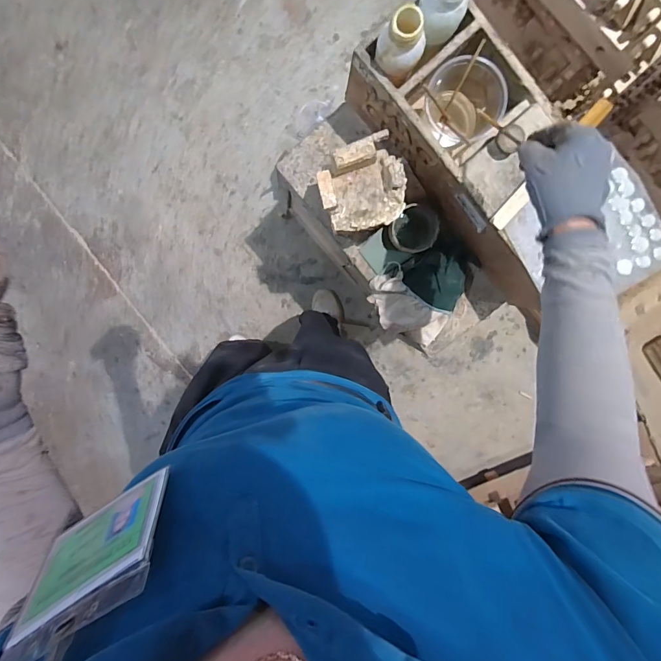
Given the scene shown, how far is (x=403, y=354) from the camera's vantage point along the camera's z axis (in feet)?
4.597

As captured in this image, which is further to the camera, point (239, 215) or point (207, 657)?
point (239, 215)

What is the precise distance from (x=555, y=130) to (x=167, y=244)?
122.4 centimetres

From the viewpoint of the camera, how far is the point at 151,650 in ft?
0.568

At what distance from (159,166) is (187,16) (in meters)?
0.486

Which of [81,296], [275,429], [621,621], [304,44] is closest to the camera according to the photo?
[621,621]

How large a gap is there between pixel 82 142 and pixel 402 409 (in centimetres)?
152.7

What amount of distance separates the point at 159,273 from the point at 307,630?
4.379ft

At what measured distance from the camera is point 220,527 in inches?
8.86

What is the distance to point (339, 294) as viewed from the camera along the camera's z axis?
131.9 cm

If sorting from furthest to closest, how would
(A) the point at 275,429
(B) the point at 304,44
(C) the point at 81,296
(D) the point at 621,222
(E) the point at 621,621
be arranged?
(C) the point at 81,296 → (B) the point at 304,44 → (D) the point at 621,222 → (A) the point at 275,429 → (E) the point at 621,621

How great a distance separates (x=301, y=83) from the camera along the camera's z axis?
1184 millimetres

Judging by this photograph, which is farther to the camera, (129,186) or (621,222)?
(129,186)

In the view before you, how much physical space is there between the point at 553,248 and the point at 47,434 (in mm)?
1929

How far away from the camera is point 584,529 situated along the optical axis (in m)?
0.231

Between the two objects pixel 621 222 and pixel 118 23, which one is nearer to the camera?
pixel 621 222

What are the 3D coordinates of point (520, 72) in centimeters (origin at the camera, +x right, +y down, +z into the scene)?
(26.2, -35.9, 52.1)

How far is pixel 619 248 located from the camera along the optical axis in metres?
0.571

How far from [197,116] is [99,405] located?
1188mm

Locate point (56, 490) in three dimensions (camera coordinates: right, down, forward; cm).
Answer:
(-25.9, 15.0, 34.3)

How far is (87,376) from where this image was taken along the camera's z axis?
1462mm

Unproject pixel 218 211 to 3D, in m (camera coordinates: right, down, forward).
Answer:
(-0.396, -0.421, 1.274)

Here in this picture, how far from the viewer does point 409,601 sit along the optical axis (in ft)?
0.628
